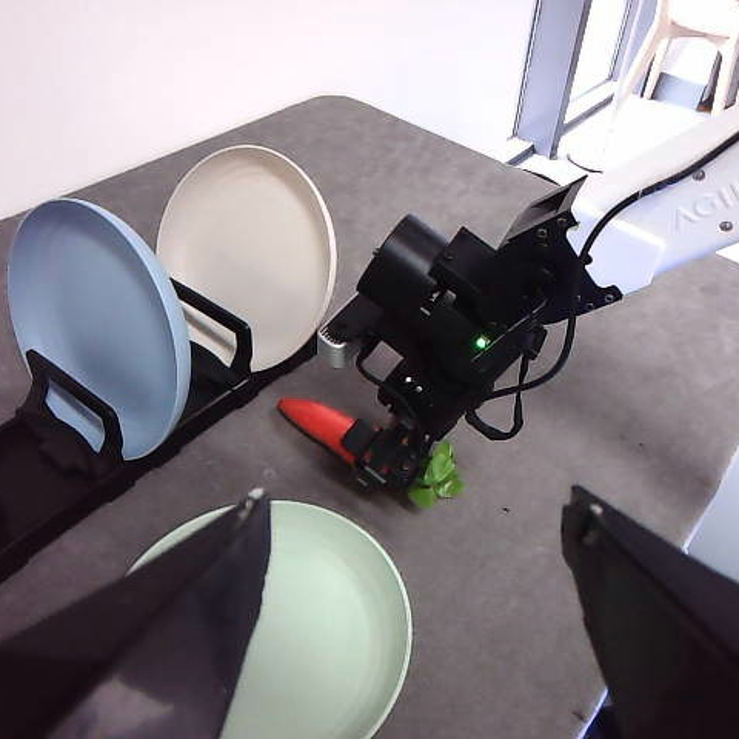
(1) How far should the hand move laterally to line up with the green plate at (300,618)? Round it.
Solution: left: 8 cm
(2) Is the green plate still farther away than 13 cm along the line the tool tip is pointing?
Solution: yes
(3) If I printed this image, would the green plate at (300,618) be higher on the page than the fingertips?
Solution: no
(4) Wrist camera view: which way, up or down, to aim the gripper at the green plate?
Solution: down
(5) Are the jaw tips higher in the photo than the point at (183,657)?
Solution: yes
